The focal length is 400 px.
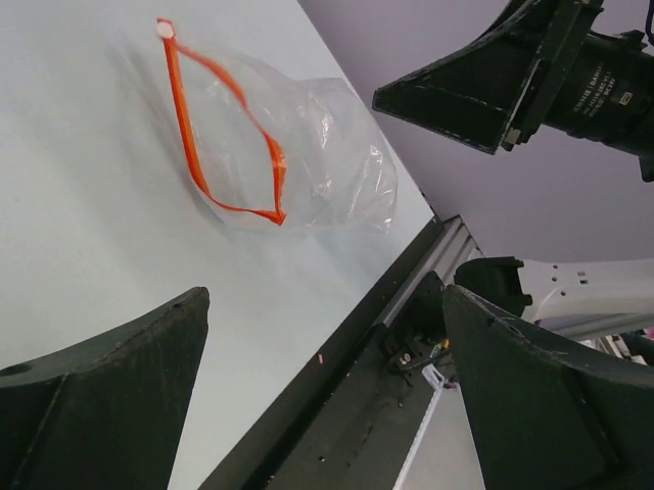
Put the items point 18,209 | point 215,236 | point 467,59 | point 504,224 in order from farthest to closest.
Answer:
point 504,224 > point 215,236 > point 18,209 > point 467,59

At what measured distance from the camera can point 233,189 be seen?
0.414m

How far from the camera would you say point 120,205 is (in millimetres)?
322

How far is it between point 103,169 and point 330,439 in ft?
1.036

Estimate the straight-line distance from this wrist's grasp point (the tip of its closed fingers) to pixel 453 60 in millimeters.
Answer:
159

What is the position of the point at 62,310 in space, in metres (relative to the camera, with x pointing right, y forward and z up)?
(-0.179, 0.264, -0.047)

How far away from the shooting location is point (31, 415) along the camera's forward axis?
2.38 inches

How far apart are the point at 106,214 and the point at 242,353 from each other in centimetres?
16.0

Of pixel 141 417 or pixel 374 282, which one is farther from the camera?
pixel 374 282

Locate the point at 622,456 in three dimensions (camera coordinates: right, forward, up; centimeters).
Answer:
(4.6, 6.1, -3.4)

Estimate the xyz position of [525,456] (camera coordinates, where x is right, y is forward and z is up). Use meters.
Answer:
(0.044, 0.087, -0.048)

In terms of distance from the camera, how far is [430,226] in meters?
0.720

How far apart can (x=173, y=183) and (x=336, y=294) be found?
218 mm

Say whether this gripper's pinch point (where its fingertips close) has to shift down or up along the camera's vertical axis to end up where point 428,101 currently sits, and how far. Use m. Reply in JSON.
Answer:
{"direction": "up", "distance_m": 0.101}

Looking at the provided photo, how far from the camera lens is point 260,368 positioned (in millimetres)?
357

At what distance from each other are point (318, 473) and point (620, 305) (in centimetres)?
36.0

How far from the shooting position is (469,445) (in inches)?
20.69

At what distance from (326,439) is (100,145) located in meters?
0.332

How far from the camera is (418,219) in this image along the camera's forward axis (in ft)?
2.261

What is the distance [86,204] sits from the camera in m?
0.303

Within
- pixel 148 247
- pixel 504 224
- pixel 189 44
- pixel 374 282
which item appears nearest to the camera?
pixel 148 247

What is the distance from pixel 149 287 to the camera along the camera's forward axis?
314 mm

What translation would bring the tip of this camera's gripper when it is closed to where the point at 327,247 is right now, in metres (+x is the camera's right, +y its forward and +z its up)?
(0.000, 0.341, 0.011)

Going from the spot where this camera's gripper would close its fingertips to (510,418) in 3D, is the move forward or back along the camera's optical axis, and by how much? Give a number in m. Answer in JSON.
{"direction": "back", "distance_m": 0.055}

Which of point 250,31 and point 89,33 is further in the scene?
point 250,31

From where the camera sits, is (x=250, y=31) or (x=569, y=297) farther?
(x=250, y=31)

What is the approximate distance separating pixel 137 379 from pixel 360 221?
482 millimetres
